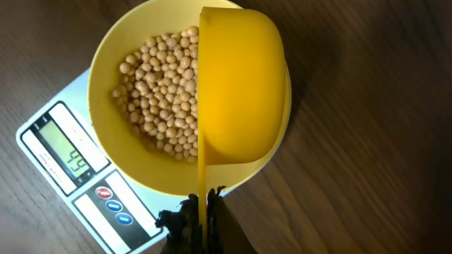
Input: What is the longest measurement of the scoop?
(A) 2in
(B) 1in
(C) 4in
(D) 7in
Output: A
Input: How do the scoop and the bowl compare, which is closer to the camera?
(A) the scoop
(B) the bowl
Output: A
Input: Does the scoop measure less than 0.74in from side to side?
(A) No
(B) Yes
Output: A
